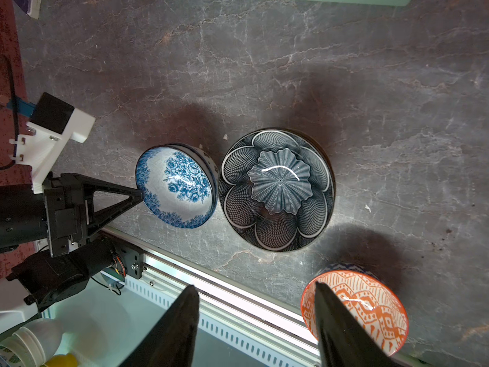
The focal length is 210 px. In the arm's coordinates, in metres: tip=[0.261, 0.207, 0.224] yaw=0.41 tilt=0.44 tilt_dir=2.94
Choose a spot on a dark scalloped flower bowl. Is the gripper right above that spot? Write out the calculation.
Dark scalloped flower bowl: at (277, 189)
Where the gripper would land: (302, 201)
Error right in the image ≈ -0.029 m
Error up in the image ≈ 0.008 m
Image right, in the arm's axes = (cos(yaw), sin(yaw)) = (cos(0.41), sin(0.41)) = (0.917, 0.399)
Image up, in the arm's axes = (-sin(yaw), cos(yaw)) = (-0.399, 0.917)
Move = error right × image right + error up × image up = -0.029 × (0.917, 0.399) + 0.008 × (-0.399, 0.917) = (-0.030, -0.004) m
Target = tip + move = (0.261, 0.207) + (-0.030, -0.004) = (0.231, 0.203) m
Length of the move = √((-0.030)² + (-0.004)²) = 0.030 m
Lined up (within 0.02 m)? 0.030 ≥ 0.02, so no
